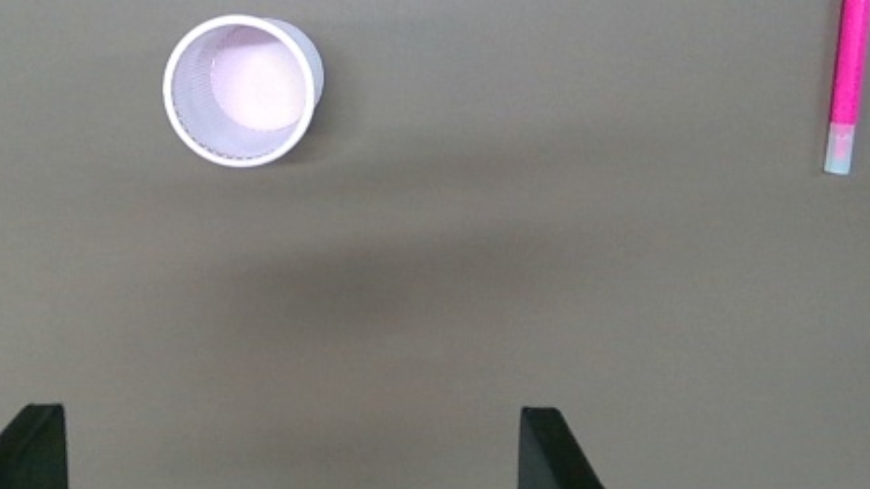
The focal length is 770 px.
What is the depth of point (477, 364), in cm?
57.8
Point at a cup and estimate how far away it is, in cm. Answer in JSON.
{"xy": [243, 86], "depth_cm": 54.2}
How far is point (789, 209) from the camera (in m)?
0.546
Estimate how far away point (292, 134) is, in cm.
46.0
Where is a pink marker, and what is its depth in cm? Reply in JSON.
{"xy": [857, 6], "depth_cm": 51.0}
